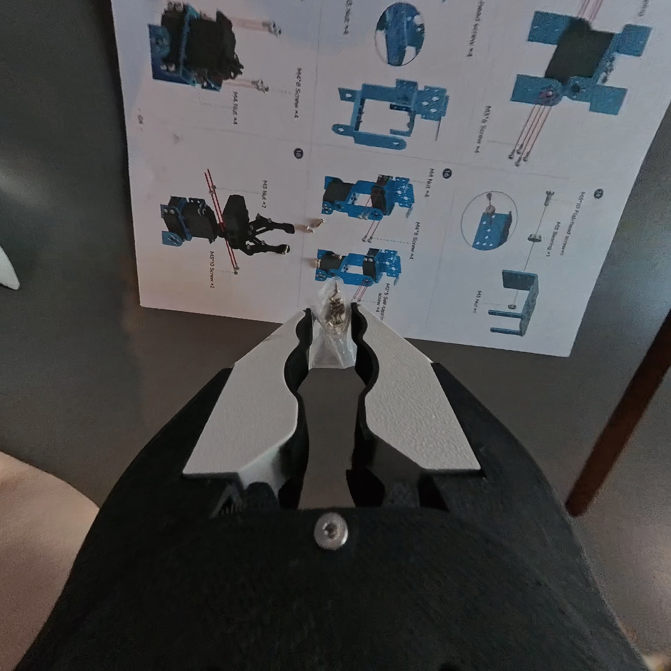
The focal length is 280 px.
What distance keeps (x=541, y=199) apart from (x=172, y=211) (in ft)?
0.711

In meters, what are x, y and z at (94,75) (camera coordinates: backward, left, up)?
(-0.147, 0.126, 0.136)

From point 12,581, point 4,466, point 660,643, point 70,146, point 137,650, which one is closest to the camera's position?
point 137,650

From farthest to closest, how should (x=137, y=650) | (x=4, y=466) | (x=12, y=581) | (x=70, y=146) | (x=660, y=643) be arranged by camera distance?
(x=660, y=643) → (x=4, y=466) → (x=12, y=581) → (x=70, y=146) → (x=137, y=650)

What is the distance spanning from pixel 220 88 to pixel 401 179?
10.7cm

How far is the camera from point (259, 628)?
0.040m

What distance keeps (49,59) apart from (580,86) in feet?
0.907

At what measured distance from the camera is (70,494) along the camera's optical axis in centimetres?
22.3

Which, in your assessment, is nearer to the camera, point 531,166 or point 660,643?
point 531,166

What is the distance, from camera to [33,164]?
160 mm

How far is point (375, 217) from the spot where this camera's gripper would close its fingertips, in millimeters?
64

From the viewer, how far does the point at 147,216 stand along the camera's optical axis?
16.8 centimetres

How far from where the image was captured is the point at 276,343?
0.106m

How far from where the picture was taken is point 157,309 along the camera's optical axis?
0.184 m

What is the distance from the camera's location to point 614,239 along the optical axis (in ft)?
0.558

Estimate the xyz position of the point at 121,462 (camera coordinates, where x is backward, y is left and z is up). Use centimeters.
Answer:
(-21.9, 16.6, -9.8)

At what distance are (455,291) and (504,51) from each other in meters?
0.122

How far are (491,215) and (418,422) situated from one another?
0.149 m

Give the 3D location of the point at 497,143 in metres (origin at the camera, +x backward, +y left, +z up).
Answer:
(-0.156, -0.089, 0.106)

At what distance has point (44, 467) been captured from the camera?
0.722ft

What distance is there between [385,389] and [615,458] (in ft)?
0.818

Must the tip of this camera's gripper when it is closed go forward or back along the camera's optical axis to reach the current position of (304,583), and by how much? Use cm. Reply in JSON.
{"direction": "back", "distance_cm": 10.9}

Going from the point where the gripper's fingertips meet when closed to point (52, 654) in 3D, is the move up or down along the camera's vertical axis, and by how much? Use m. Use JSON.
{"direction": "down", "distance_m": 0.059}

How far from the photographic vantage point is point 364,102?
0.492 feet

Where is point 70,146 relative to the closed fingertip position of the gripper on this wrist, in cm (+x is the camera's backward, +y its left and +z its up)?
(-0.4, 14.6, 9.2)

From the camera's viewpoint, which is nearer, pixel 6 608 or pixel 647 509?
pixel 6 608

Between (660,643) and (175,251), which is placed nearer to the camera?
(175,251)
